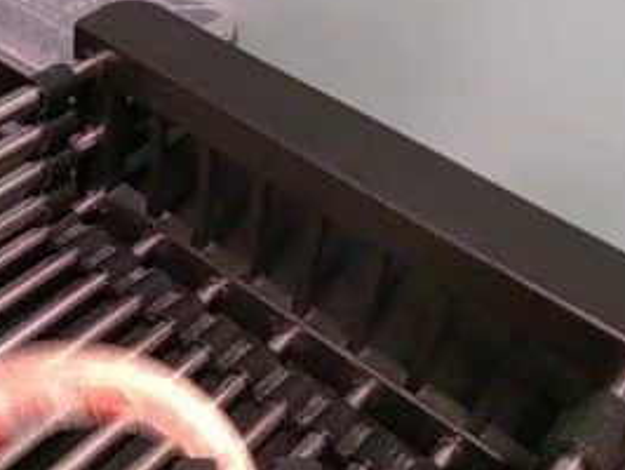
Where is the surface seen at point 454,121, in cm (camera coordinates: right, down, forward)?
(5.5, -4.5, 37.2)

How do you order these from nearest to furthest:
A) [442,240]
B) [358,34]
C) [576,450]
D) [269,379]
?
[576,450] → [442,240] → [269,379] → [358,34]

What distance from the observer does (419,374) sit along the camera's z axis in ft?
0.970

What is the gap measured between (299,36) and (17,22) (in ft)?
0.395

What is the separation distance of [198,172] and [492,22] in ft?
0.395

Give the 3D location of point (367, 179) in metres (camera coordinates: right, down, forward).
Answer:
(0.015, -0.016, 0.272)

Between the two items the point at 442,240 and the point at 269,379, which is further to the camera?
the point at 269,379

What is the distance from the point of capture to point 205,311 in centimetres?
32.3

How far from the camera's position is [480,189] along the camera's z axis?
276mm

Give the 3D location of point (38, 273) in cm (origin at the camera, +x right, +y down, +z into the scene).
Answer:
(-9.8, 1.4, 32.4)

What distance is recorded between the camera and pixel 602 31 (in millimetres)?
317

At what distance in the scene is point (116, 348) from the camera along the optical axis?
1.028 feet

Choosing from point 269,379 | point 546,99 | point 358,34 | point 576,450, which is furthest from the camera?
point 358,34

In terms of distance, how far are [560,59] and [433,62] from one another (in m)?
0.051

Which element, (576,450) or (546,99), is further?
(546,99)

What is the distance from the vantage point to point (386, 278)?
28.5 centimetres

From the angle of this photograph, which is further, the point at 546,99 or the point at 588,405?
the point at 546,99

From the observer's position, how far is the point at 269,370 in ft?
1.014

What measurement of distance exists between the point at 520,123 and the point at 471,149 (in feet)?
0.085

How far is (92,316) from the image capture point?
1.069 ft

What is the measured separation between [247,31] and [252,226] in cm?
13.7

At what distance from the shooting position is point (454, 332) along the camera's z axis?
28.1 cm
